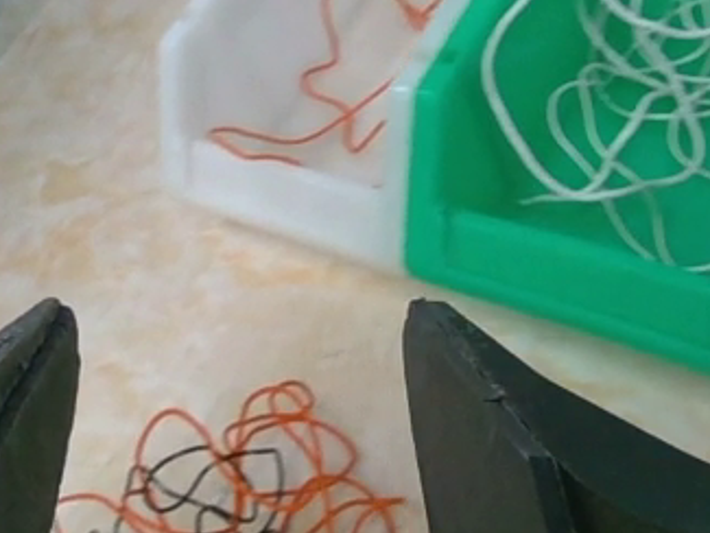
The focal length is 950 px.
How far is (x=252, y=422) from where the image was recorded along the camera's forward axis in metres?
0.358

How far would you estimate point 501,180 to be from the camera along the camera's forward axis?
340 mm

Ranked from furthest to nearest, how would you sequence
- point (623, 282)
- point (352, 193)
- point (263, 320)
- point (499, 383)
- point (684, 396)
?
point (263, 320)
point (352, 193)
point (684, 396)
point (623, 282)
point (499, 383)

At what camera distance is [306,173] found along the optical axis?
353 millimetres

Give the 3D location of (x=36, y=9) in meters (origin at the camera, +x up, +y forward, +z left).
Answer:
(0.160, 0.564, 0.200)

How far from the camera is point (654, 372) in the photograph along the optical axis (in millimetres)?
316

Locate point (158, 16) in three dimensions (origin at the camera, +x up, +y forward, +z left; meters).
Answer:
(0.141, 0.516, 0.111)

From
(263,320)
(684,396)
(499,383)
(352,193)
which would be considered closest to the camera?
(499,383)

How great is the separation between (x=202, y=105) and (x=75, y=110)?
142 millimetres

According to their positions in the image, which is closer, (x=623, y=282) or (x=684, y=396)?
(x=623, y=282)

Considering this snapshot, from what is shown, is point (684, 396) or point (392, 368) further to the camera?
point (392, 368)

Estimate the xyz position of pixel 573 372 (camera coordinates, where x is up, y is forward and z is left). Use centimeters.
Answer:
(-3.5, 32.8, -7.2)

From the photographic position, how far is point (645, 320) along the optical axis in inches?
11.33

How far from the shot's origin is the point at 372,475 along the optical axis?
0.332 metres

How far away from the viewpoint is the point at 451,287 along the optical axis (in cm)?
32.7

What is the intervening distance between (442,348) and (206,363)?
26.7cm

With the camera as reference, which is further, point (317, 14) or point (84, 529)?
point (317, 14)

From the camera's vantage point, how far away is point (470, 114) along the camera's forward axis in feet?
1.043

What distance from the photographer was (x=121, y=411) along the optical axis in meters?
0.382

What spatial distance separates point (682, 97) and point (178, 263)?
0.704 feet

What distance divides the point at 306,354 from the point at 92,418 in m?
0.095

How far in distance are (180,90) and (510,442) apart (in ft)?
1.007

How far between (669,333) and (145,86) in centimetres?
30.7
